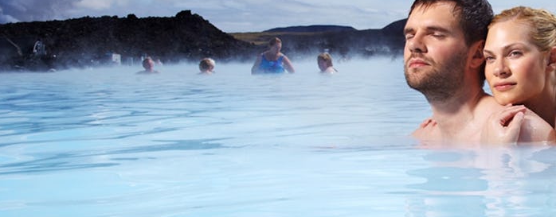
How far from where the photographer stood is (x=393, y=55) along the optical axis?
127 ft

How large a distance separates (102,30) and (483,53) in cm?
3924

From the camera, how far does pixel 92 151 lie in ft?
18.8

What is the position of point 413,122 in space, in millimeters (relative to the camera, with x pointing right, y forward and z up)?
(1164, 7534, -117)

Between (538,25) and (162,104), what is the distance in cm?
715

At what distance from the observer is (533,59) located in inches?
158

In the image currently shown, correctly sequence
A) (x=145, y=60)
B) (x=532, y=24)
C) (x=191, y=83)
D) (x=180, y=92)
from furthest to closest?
(x=145, y=60)
(x=191, y=83)
(x=180, y=92)
(x=532, y=24)

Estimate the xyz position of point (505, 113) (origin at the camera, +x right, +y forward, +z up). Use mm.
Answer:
(1073, 4108, -23)

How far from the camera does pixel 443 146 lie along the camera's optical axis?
475 centimetres

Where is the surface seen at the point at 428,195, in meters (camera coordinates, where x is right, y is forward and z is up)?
(0.58, 3.37, -0.34)

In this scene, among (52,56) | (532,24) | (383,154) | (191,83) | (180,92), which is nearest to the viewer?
(532,24)

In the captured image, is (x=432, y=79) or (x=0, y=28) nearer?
(x=432, y=79)

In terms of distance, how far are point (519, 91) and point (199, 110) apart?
572 cm

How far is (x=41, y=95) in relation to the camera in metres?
13.3

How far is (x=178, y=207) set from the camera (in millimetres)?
3348

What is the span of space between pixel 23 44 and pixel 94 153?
103 ft

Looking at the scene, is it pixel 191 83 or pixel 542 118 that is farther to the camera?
pixel 191 83

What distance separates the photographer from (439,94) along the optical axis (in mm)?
4388

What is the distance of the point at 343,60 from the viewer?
3844 centimetres

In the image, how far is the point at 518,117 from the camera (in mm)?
4075

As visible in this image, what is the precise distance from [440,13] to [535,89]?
0.58m

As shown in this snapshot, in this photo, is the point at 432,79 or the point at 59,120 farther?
the point at 59,120

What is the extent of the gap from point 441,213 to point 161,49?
39976mm
